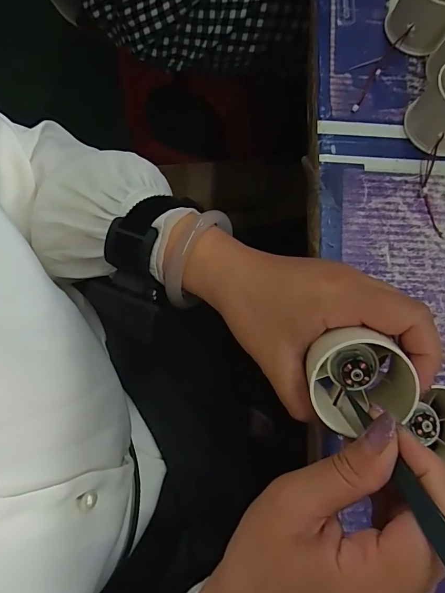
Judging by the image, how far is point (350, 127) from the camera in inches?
12.47

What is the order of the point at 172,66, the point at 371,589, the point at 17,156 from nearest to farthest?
the point at 371,589, the point at 17,156, the point at 172,66

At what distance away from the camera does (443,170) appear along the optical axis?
308 millimetres

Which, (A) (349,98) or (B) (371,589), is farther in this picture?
(A) (349,98)

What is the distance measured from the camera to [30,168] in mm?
272

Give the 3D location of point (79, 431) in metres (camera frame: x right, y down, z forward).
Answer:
(-0.076, 0.071, 0.215)

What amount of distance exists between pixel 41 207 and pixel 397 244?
0.263 meters

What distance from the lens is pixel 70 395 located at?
0.211 metres

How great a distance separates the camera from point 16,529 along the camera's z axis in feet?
0.605

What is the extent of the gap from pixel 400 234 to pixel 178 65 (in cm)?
43.8

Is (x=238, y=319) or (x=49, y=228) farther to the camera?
(x=49, y=228)

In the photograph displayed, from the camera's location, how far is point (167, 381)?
1.019 feet

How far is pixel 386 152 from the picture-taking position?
312 millimetres

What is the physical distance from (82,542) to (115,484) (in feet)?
0.099

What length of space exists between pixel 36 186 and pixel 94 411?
0.161 metres

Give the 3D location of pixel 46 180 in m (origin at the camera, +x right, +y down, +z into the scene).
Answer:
(-0.121, -0.080, 0.268)

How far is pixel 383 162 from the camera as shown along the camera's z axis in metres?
0.311

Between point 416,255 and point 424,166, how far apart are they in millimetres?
78

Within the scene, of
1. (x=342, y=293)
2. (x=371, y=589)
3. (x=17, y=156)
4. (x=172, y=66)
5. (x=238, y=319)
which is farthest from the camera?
(x=172, y=66)

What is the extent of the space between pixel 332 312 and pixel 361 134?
195mm

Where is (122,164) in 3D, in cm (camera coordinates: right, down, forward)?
(-7.2, -9.5, 27.7)

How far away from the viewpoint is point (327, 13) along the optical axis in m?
0.336
